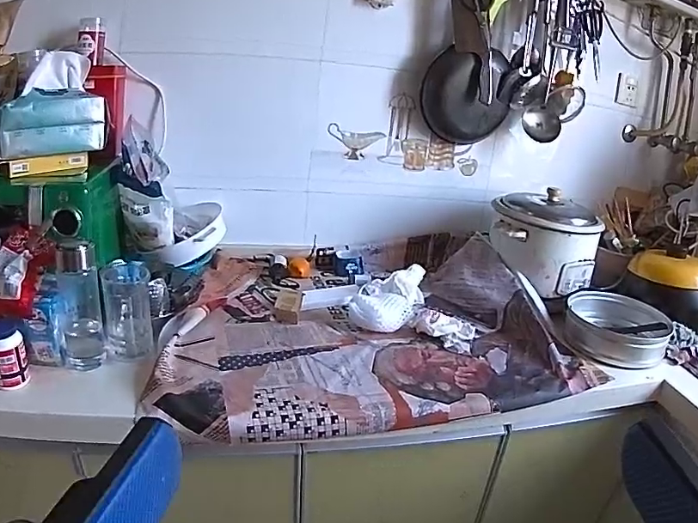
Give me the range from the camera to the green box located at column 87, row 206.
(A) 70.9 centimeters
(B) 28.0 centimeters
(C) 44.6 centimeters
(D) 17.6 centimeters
A

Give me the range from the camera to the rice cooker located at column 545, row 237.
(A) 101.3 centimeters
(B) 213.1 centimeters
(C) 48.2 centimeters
A

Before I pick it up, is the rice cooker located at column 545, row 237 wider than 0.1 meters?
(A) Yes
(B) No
A

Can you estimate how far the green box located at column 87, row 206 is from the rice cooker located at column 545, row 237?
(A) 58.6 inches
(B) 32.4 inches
B

